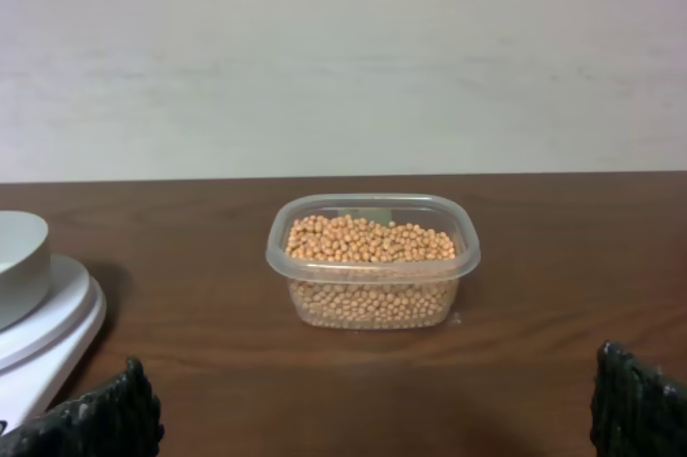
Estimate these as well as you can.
Q: Give the distance from the end effector fingertips to the white scale @ (26, 341).
A: 30.0 centimetres
